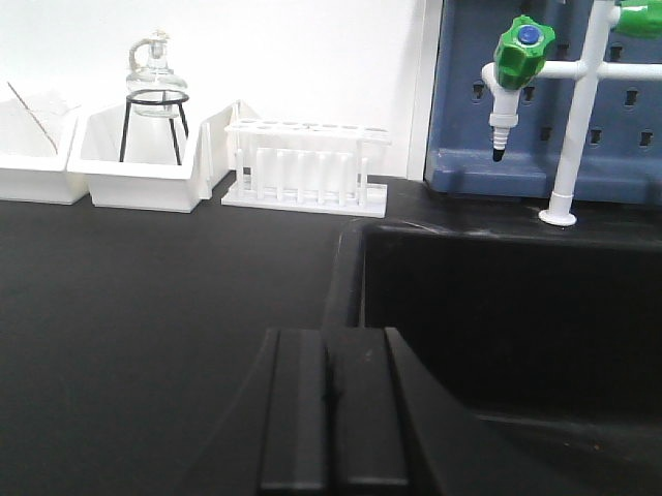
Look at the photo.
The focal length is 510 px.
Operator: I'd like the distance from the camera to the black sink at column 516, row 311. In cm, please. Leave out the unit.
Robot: 66.4
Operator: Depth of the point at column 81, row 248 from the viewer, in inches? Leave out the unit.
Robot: 22.0
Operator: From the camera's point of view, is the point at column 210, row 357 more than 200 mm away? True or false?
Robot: True.
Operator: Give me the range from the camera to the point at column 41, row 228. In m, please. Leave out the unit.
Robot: 0.596
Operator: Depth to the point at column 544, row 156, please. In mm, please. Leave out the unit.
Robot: 753
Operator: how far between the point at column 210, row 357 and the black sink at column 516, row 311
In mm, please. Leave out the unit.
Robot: 425
